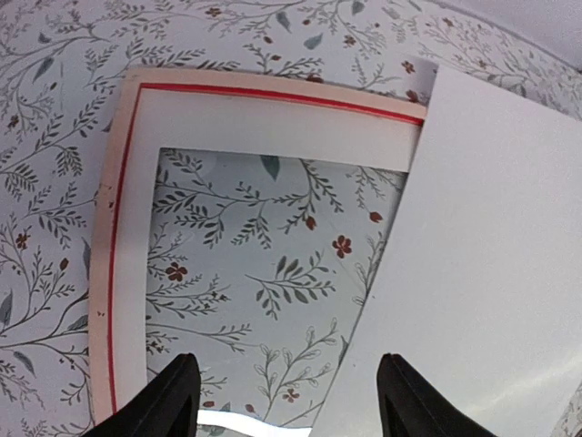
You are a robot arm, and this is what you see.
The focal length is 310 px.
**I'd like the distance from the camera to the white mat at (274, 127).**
~24.7 centimeters

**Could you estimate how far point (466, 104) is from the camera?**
~25.8 centimeters

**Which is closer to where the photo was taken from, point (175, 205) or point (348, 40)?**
Point (175, 205)

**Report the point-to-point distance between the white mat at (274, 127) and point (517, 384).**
~35.3 centimeters

